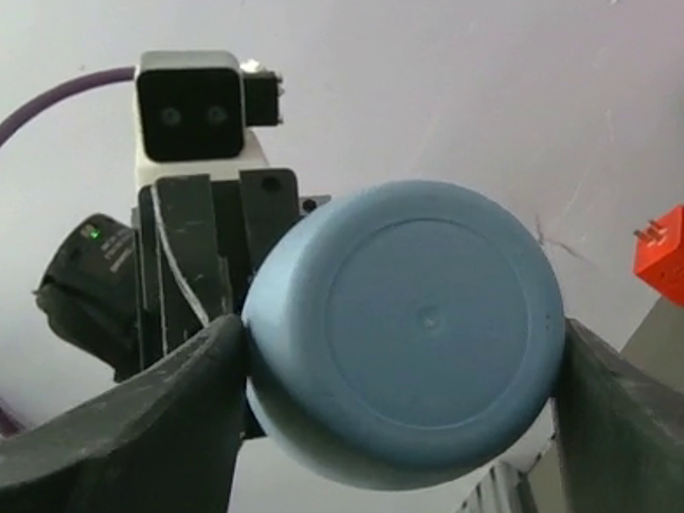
In this image, the depth of the spot at column 581, row 219 is roughly 75 centimeters.
Of the spot at column 534, row 326 and the spot at column 625, row 121, the one farther from the camera is the spot at column 625, row 121.
Out of the spot at column 298, row 200 and the spot at column 448, row 351, closest to the camera is the spot at column 448, row 351.
How much farther the spot at column 9, row 226 is than the spot at column 481, row 456 from the camera: 69 centimeters.
